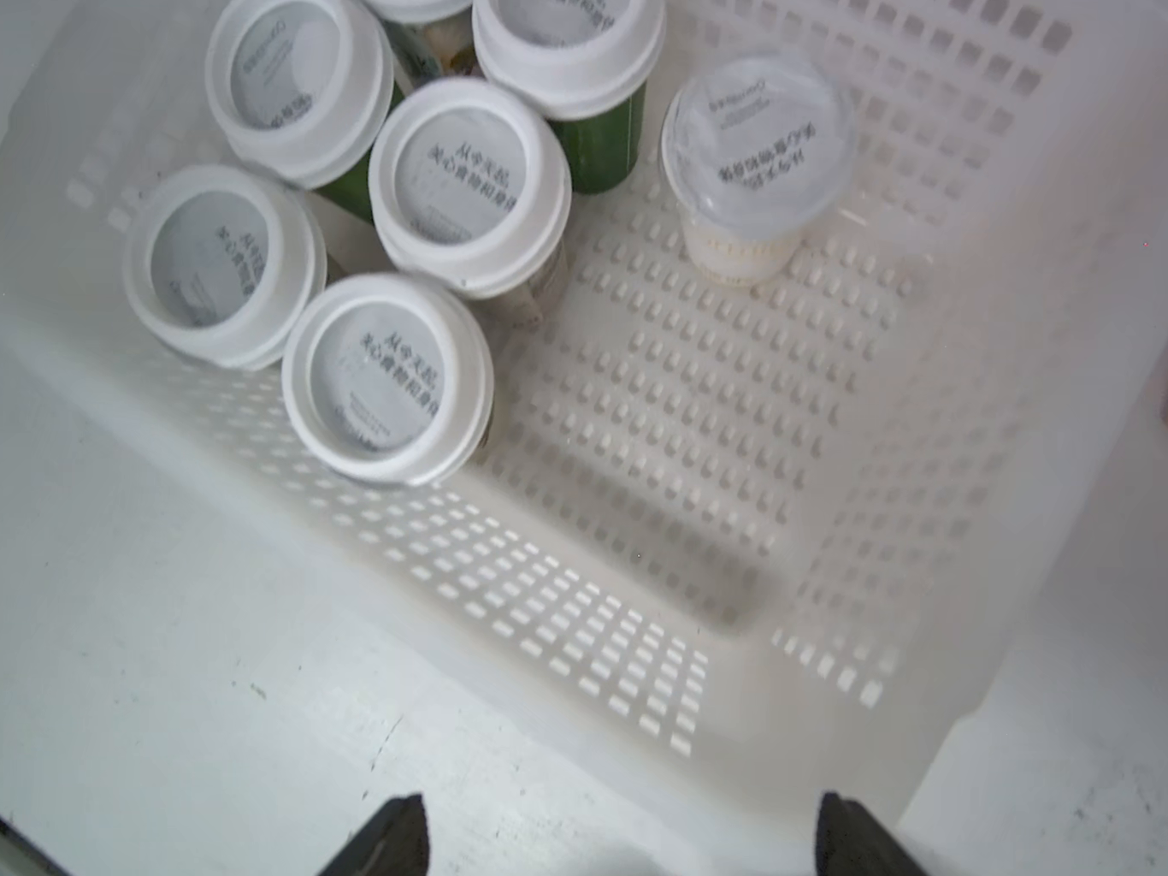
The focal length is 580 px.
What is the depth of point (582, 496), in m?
0.27
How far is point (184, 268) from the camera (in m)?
0.22
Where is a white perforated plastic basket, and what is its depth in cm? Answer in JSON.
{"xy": [728, 572], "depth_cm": 25.8}
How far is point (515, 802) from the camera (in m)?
0.26
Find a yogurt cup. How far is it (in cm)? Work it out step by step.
Location: (756, 127)
Edges: (671, 190), (855, 139)
Size in the image = sqrt((855 - 671)**2 + (190 - 139)**2) = 191 px
Physical size ~ 7.0 cm
Distance from the camera = focal length * physical size / size in the image = 580 * 7.0 / 191 = 21.3 cm
